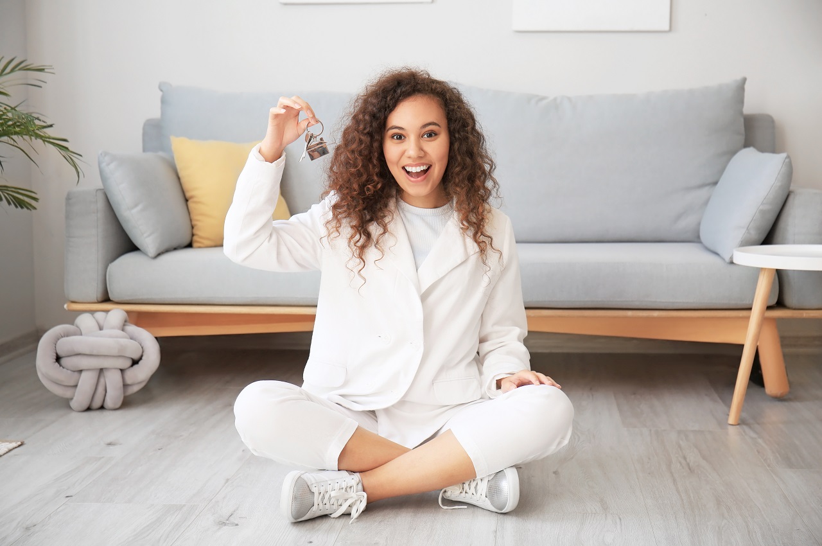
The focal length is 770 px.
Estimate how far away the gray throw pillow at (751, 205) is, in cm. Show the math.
Opposite edges: (781, 153), (726, 262)
True size ~ 33.8 cm
Size in pixels = sqrt((781 - 726)**2 + (262 - 153)**2) = 122 px
Depth = focal length * true size / size in pixels = 770 * 33.8 / 122 = 213.3 cm
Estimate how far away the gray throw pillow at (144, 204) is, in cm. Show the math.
Opposite edges: (119, 153), (153, 258)
True size ~ 31.9 cm
Size in pixels = sqrt((153 - 119)**2 + (258 - 153)**2) = 110 px
Depth = focal length * true size / size in pixels = 770 * 31.9 / 110 = 223.3 cm
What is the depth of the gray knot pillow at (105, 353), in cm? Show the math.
Opposite edges: (36, 359), (160, 359)
True size ~ 33.2 cm
Size in pixels = 160 - 36 = 124 px
Depth = focal length * true size / size in pixels = 770 * 33.2 / 124 = 206.2 cm
